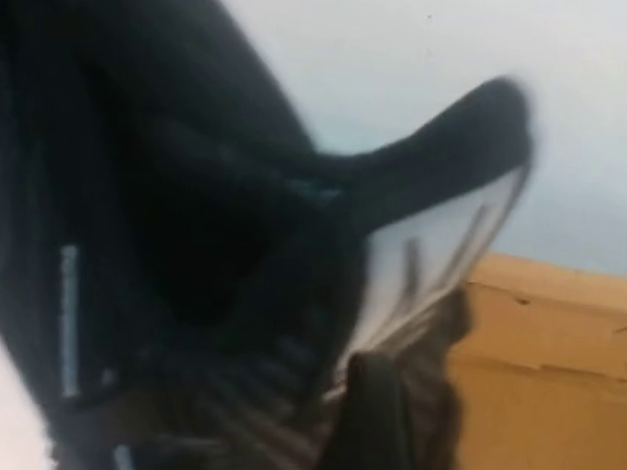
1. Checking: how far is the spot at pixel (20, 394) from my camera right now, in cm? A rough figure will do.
That's 45 centimeters.
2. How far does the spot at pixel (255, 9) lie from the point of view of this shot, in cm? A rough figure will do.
Depth: 60 centimeters.
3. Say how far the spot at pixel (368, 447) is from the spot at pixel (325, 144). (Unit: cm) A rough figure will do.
49 centimeters
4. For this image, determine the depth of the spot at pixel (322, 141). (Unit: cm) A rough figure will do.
57 centimeters from the camera.
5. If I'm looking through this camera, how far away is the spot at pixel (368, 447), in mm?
The camera is 90 millimeters from the spot at pixel (368, 447).
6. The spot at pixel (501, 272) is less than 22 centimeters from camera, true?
no
